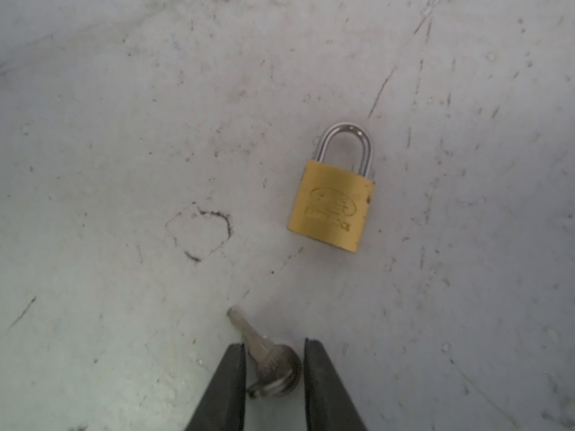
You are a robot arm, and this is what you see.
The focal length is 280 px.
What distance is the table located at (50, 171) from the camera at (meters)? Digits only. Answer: 0.11
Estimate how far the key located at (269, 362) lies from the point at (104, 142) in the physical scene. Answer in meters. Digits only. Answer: 0.10
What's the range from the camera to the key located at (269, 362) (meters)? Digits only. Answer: 0.10
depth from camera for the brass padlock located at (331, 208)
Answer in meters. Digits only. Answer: 0.10
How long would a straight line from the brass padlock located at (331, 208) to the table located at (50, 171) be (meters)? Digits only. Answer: 0.11
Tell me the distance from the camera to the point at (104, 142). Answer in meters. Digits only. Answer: 0.11
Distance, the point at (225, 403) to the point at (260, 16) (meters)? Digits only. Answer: 0.13
